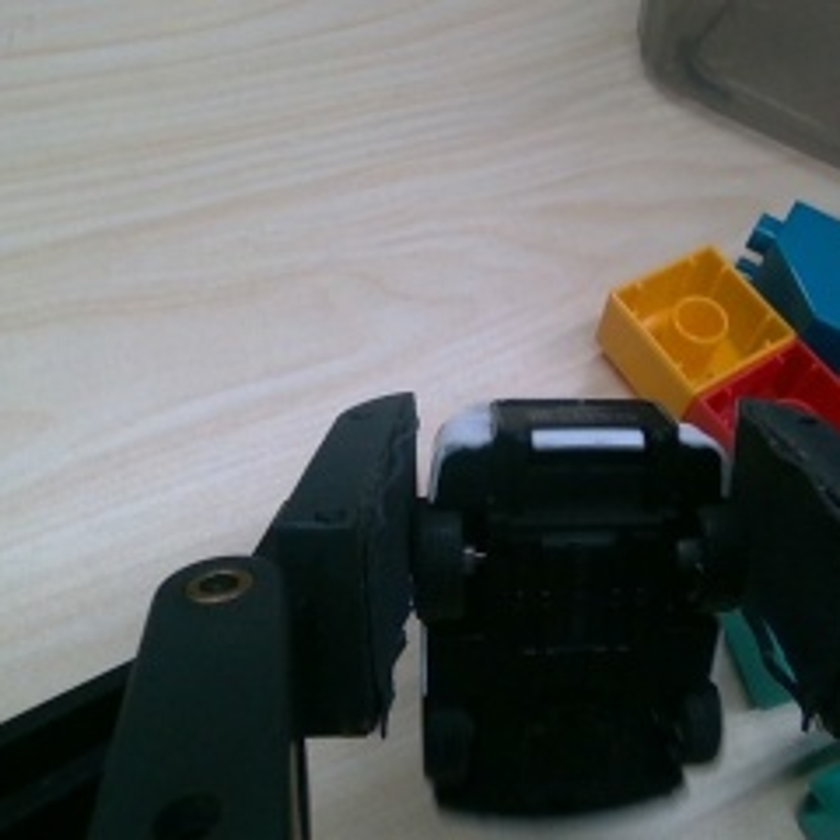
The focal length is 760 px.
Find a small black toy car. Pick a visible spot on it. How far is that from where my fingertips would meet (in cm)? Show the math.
Where the fingertips would meet: at (575, 470), depth ≈ 11.4 cm
Small black toy car: at (565, 607), depth ≈ 9.5 cm
Ahead = object depth - fingertip depth = 9.5 - 11.4 = -1.9 cm
Right of the fingertips ≈ -0.3 cm
Down from the fingertips ≈ 1.6 cm
Distance = √(ahead² + right² + down²) = √((-1.9)² + (-0.3)² + 1.6²) = 2.5 cm
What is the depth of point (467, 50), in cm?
24.9
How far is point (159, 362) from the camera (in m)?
0.18
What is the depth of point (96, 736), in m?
0.07
